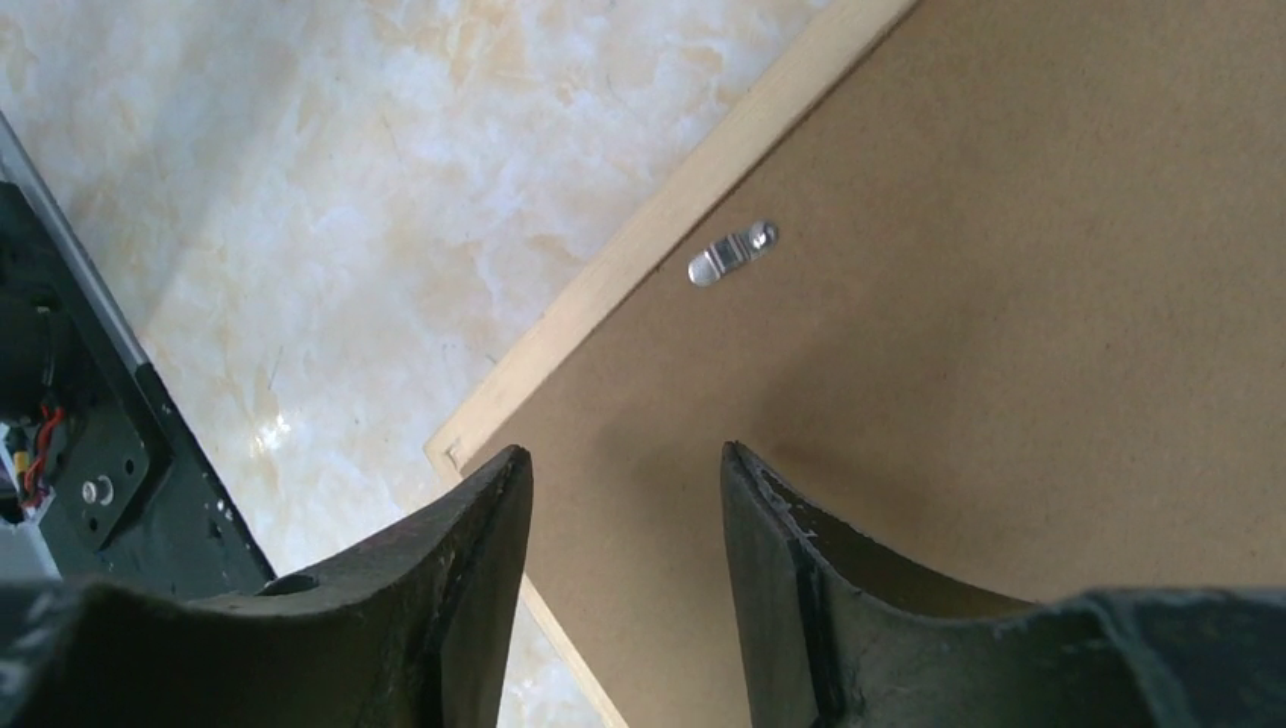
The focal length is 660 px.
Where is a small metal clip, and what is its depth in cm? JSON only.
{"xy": [748, 243], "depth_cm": 15.9}
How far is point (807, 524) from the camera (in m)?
0.098
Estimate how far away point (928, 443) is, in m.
0.142
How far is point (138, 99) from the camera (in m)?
0.298
